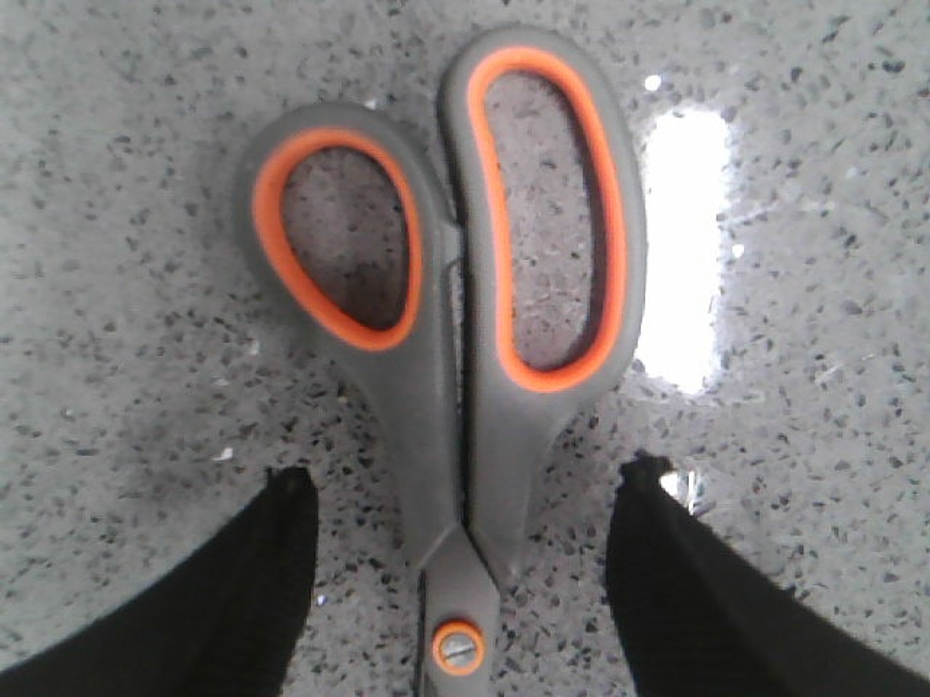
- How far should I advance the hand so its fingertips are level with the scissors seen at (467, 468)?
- 2.7 centimeters.
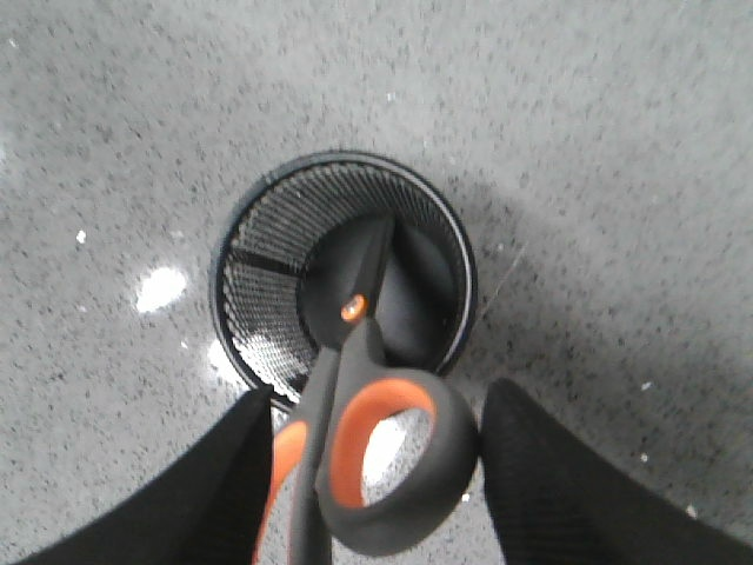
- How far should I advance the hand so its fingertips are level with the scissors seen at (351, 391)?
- 2.4 centimeters.
